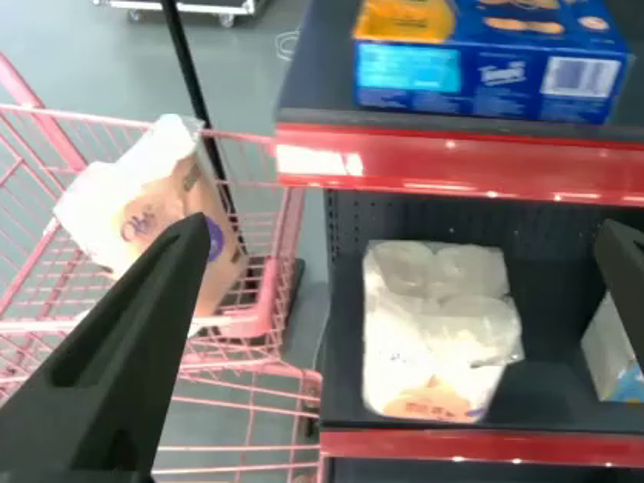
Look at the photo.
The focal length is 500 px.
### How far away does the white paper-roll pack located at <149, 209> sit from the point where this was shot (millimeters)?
Its depth is about 544 millimeters.

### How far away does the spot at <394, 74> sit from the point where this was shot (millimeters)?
Its depth is about 303 millimeters.

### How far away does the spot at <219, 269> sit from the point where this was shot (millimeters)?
Its depth is about 638 millimeters.

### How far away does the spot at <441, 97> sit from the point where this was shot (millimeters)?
Its depth is about 307 millimeters.

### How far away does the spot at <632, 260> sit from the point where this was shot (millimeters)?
Its depth is about 104 millimeters.

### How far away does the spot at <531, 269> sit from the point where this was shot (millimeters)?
Its depth is about 772 millimeters.

